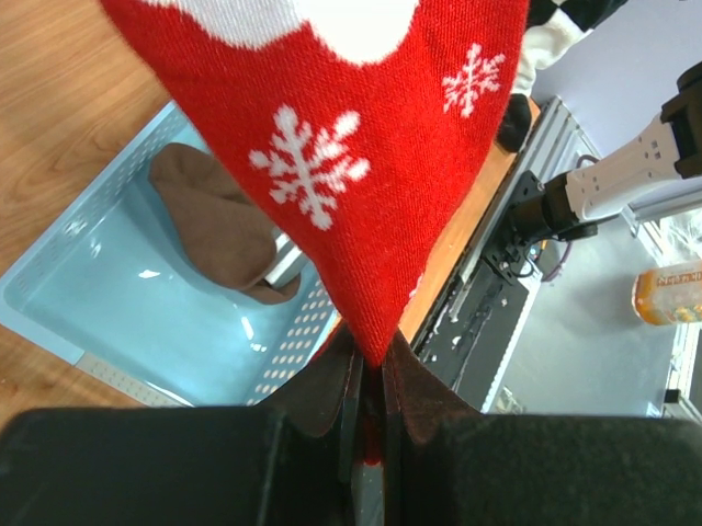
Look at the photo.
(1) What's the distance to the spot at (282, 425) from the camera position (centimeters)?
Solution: 3.6 cm
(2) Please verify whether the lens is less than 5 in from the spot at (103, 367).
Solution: Nope
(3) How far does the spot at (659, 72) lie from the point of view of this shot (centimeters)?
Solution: 75.0 cm
